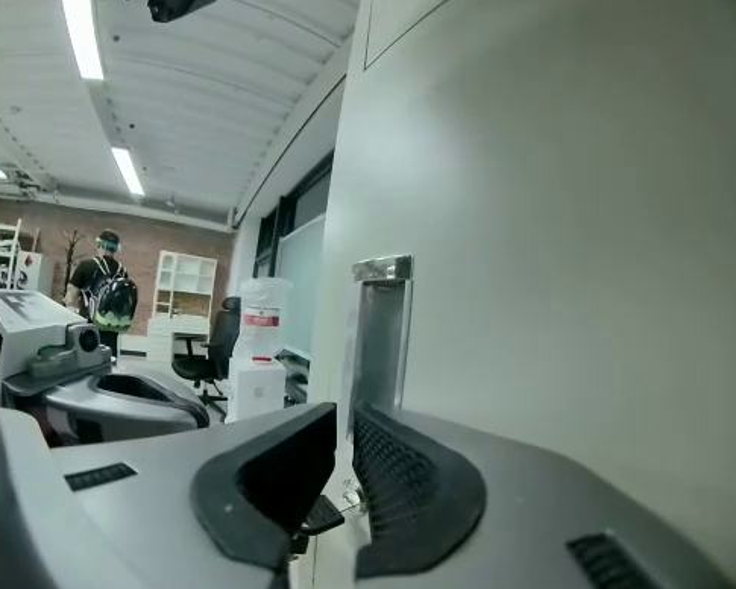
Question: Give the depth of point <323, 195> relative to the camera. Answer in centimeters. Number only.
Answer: 209.3

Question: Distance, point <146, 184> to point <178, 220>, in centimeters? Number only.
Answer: 83.9

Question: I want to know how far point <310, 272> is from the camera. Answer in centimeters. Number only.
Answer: 191.1

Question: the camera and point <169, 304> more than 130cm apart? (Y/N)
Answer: Y.

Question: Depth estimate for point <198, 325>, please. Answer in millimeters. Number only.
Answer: 3282

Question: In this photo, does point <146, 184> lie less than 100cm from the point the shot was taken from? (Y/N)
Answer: N.

